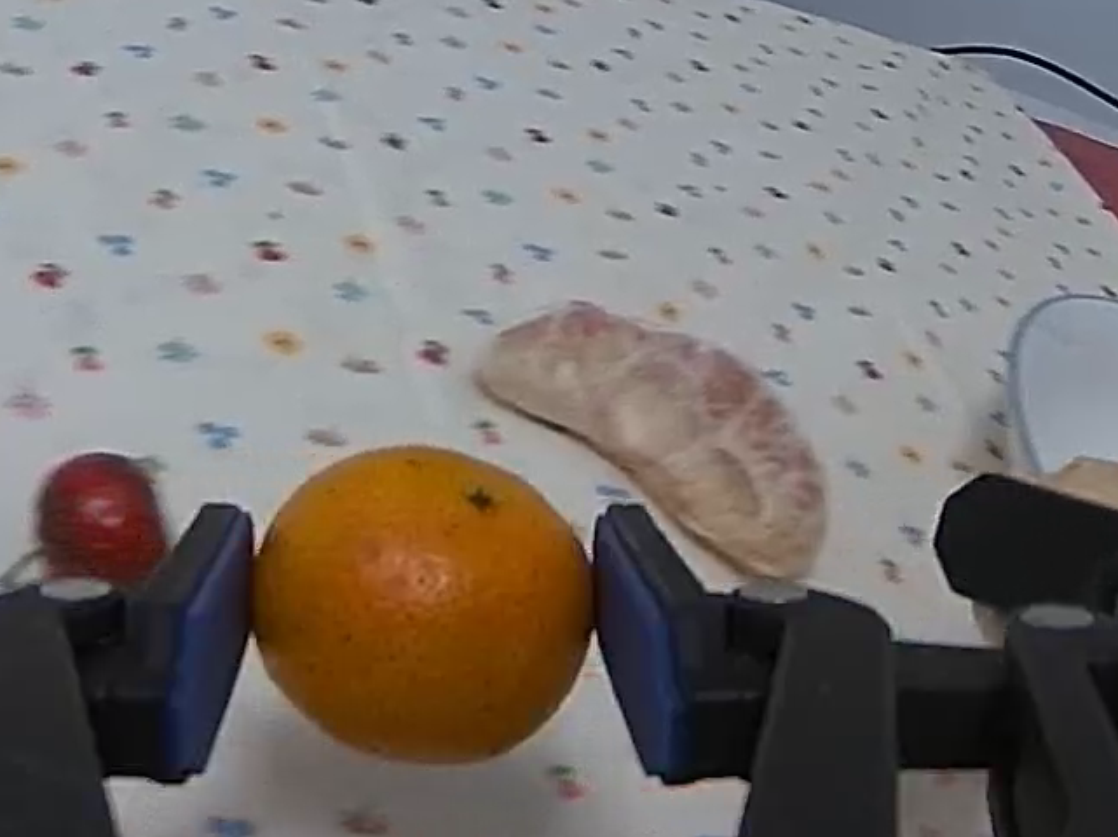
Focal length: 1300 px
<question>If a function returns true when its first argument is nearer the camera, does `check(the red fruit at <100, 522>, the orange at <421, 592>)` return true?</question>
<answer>No</answer>
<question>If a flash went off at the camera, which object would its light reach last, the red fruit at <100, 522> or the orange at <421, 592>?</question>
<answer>The red fruit</answer>
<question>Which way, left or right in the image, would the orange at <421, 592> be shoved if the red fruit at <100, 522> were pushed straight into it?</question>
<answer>Right</answer>
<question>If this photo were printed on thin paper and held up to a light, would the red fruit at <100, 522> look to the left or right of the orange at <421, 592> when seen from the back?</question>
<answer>Right</answer>
